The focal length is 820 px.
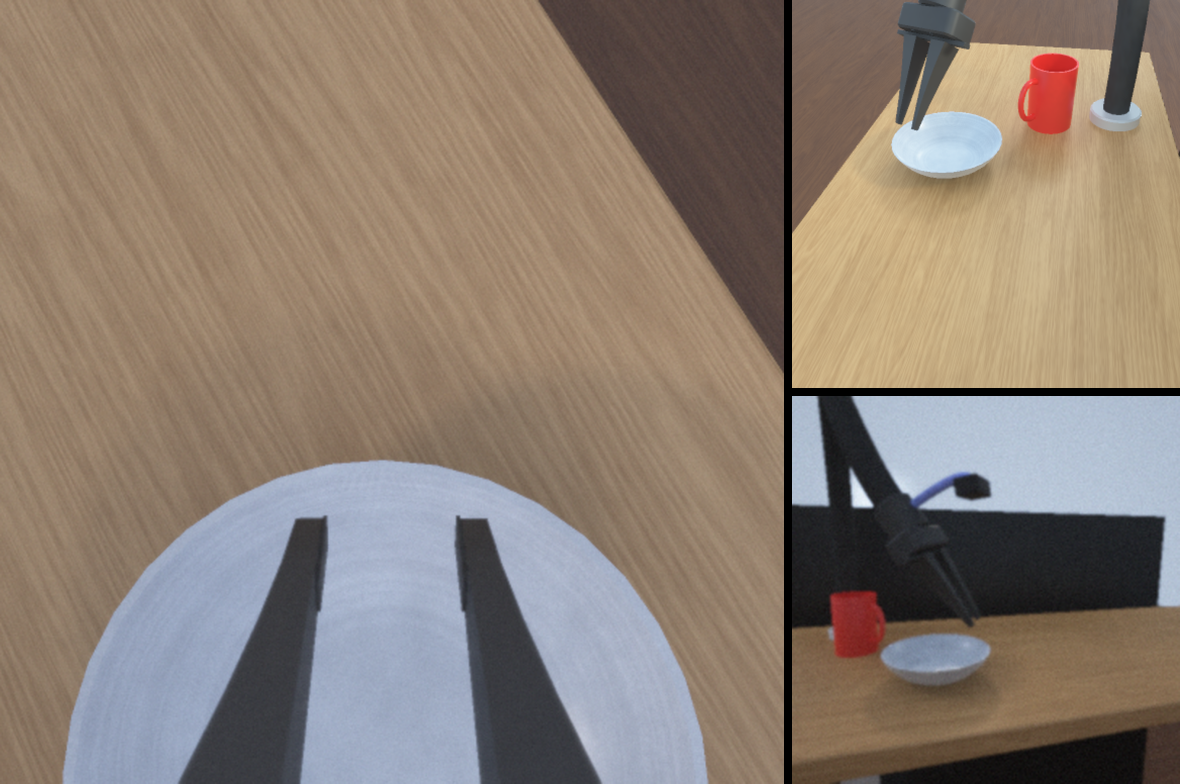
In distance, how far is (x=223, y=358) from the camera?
27.8 centimetres

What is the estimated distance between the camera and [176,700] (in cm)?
24.6

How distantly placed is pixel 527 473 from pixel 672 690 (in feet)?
0.257

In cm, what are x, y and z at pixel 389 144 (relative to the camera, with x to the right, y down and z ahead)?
(-0.1, -8.5, 28.3)

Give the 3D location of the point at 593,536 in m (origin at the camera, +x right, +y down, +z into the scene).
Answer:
(0.064, 0.046, 0.259)

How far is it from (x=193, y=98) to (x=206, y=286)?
0.227 ft

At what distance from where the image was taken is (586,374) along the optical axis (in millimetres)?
266

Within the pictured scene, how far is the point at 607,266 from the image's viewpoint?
0.270 meters

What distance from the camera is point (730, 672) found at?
0.818 feet

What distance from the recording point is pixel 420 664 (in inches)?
10.00

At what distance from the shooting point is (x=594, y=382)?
26.5 centimetres

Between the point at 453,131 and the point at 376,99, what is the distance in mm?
29

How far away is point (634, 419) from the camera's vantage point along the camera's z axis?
263 mm

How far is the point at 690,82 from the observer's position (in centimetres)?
118.2

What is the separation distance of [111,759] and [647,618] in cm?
15.3

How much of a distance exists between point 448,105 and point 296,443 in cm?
12.7

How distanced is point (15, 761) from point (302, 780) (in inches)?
3.70

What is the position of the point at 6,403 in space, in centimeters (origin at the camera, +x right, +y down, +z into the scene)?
(-13.1, 0.4, 28.2)
